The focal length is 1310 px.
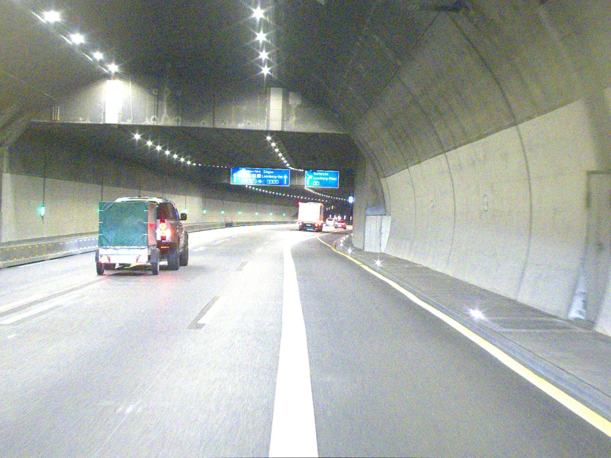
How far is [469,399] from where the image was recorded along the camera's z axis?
36.8ft

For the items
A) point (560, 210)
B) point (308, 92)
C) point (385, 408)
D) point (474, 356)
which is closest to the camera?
point (385, 408)

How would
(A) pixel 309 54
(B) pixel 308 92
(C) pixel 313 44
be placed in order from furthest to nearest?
(B) pixel 308 92 → (A) pixel 309 54 → (C) pixel 313 44

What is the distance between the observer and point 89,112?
183 ft

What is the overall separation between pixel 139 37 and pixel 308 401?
38516mm

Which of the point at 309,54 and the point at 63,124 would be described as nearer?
the point at 309,54

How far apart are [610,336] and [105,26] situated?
3113 centimetres

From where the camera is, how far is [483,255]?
28.8m

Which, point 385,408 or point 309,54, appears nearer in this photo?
point 385,408

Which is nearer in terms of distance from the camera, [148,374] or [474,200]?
[148,374]

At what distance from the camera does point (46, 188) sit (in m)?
62.9

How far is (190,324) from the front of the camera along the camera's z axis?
1838cm

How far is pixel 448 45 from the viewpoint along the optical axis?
24405mm

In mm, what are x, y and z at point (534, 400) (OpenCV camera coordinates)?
(1948, 1452, 11101)

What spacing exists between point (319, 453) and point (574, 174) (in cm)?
1164

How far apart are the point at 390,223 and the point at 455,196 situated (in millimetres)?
18333

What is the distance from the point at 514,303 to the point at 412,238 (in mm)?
23405

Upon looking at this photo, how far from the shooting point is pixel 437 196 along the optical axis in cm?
3882

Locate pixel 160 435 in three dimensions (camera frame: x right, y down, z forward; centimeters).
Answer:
(-102, 144, 921)

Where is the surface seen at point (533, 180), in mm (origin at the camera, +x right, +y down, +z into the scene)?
(3973, -838, 22740)

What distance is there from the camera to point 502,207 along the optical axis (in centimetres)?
2649

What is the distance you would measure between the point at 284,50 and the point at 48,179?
2269 centimetres

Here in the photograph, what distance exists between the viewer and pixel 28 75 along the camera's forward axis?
47157 millimetres
